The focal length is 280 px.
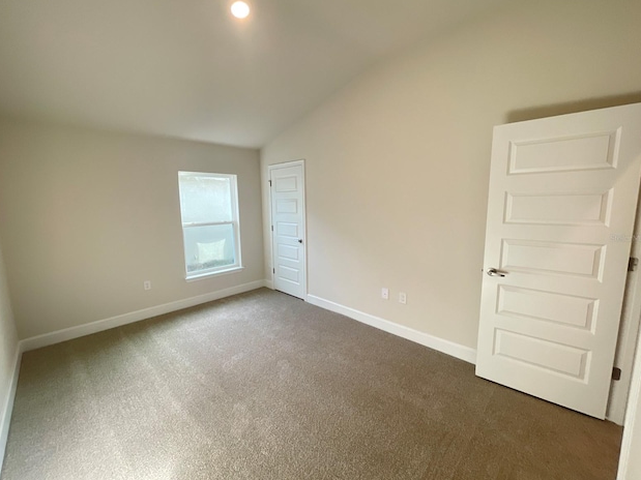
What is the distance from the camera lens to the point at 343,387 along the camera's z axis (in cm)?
224

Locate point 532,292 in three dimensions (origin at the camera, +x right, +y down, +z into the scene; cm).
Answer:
(156, 38, 206)

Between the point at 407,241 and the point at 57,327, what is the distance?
386cm

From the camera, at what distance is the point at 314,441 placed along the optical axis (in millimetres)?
1738

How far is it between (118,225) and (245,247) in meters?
1.74

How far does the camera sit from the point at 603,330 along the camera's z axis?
6.03 ft

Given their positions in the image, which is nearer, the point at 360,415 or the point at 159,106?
the point at 360,415

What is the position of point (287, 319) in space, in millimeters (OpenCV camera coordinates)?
(-422, 997, 3486)

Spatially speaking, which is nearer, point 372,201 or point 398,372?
point 398,372

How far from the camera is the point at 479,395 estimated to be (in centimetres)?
213

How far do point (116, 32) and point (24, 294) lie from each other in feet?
8.78

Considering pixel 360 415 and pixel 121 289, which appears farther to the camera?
pixel 121 289

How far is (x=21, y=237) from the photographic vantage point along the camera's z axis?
2699 mm

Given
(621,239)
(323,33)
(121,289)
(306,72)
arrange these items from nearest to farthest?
1. (621,239)
2. (323,33)
3. (306,72)
4. (121,289)

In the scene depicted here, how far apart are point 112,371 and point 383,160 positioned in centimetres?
325

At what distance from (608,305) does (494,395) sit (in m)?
0.99

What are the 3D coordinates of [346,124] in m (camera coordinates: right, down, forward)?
(0.30, -1.33, 3.17)

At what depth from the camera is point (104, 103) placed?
2595mm

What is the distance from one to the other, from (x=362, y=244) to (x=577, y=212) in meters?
1.86

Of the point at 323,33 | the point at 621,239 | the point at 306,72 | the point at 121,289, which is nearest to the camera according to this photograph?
the point at 621,239

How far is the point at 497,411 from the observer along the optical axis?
6.49 ft

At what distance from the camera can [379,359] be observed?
262cm

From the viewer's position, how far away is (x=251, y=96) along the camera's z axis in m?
2.95
